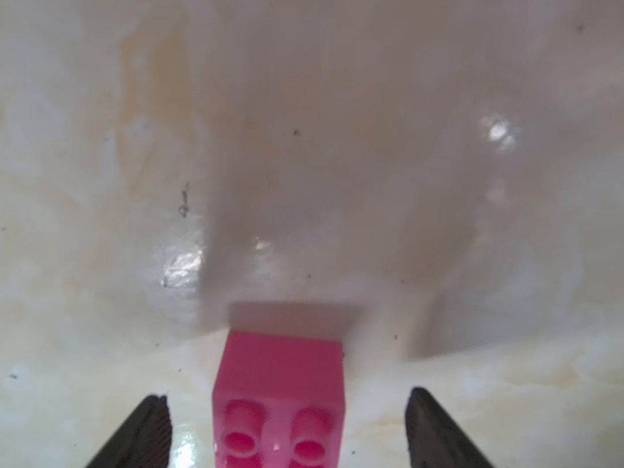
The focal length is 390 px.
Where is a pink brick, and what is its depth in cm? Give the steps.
Location: (278, 396)
Endpoints: (213, 412), (342, 426)
Apparent size = √((342 − 213)² + (426 − 412)²) = 130 px
True size ≈ 3.3 cm
Distance = focal length × true size ÷ apparent size = 390 × 3.3 ÷ 130 = 9.9 cm
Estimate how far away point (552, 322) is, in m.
0.103
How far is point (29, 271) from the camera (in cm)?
11.0
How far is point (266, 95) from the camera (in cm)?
8.6
